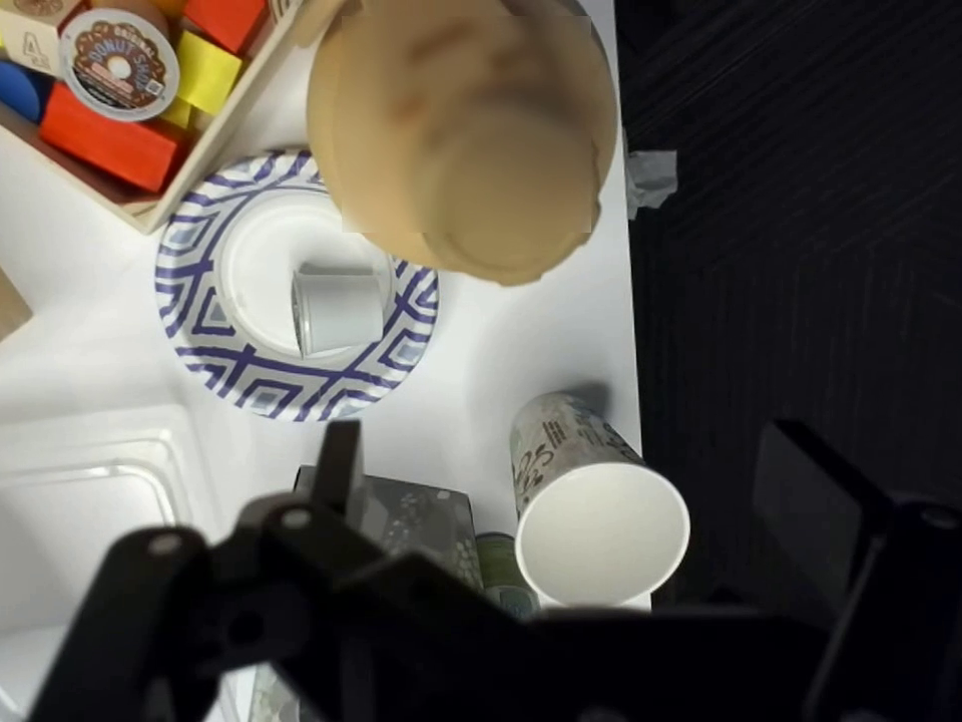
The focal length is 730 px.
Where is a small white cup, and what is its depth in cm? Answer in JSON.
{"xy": [344, 313], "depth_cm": 39.4}
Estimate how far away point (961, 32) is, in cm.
116.4
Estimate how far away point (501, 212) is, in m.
0.15
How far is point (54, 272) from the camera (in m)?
0.42
